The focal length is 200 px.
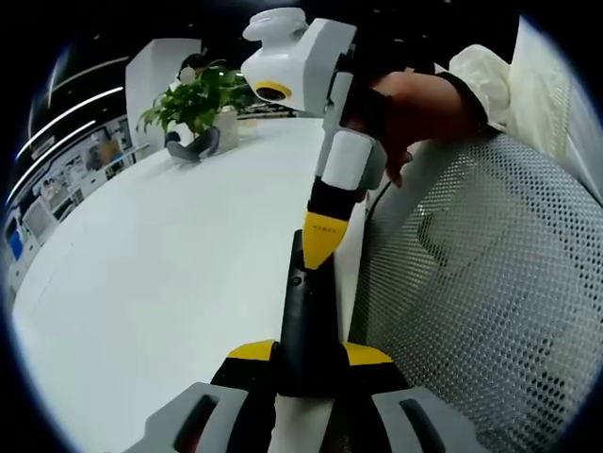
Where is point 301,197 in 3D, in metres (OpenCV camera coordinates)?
(-0.014, -0.064, 0.280)

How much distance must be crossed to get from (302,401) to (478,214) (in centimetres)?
16.5

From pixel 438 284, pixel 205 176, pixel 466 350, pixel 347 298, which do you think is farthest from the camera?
pixel 205 176

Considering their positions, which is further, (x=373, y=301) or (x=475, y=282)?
(x=373, y=301)

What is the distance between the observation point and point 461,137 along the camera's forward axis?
0.111 m

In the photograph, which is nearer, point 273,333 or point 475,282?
point 475,282

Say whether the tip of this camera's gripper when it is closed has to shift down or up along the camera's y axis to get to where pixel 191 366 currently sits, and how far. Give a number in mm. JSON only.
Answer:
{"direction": "down", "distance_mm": 38}

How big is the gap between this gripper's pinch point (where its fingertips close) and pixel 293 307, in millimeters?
13

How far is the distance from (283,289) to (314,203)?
82 mm

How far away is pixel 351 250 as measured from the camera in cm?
19.8

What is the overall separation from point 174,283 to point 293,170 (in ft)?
0.960

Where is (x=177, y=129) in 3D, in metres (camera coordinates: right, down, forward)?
(-0.451, -0.379, 0.477)

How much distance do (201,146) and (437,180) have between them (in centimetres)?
61.6

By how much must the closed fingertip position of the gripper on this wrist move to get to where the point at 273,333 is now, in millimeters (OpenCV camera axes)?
(-25, 15, 6)

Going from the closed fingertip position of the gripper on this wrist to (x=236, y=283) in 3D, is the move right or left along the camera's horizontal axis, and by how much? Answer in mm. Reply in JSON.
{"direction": "left", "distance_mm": 64}

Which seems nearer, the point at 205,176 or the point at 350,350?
the point at 350,350

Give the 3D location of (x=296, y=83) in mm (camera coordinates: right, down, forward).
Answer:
(-10, -103, 99)

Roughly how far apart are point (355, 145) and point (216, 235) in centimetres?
18.7

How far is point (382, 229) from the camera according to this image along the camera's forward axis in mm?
206

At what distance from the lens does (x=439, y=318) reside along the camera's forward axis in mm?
106

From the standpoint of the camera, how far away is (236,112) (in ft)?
1.667

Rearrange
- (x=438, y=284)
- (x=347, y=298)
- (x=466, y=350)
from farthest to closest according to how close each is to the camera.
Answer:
(x=347, y=298) → (x=438, y=284) → (x=466, y=350)

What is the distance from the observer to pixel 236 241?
20.7cm

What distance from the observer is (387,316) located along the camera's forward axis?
150 millimetres

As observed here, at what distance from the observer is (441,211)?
13.6 cm

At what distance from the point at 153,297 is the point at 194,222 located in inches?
4.89

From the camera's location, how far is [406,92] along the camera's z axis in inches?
3.41
